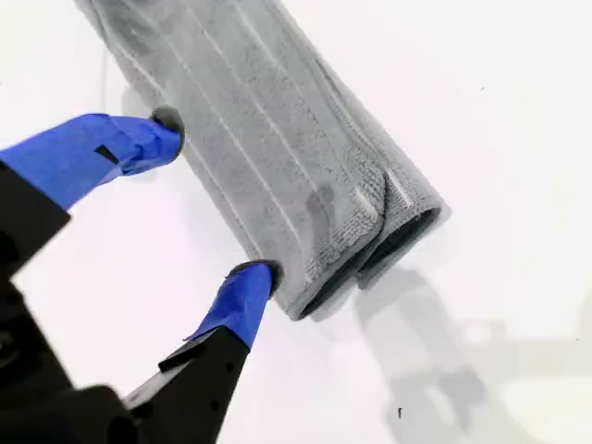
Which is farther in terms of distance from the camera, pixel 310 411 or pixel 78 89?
pixel 78 89

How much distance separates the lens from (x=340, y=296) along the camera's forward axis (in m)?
0.26

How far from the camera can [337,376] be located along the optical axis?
0.864ft

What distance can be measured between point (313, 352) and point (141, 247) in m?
0.17

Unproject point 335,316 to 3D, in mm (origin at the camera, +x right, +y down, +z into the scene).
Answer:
(23, 60, 263)

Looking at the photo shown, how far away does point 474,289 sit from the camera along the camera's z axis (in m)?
0.22

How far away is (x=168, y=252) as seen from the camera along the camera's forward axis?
1.094ft

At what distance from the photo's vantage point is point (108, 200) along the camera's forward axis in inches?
14.66

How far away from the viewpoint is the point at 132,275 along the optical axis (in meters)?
0.36

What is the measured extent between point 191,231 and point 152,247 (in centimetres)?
4.8

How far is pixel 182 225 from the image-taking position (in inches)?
12.77

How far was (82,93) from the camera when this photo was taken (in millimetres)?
376

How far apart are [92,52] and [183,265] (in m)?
0.20

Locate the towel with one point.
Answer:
[277, 157]

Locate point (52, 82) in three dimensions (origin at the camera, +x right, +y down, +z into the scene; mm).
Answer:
(-235, -132, 399)

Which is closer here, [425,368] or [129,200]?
[425,368]

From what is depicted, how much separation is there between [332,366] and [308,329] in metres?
0.03
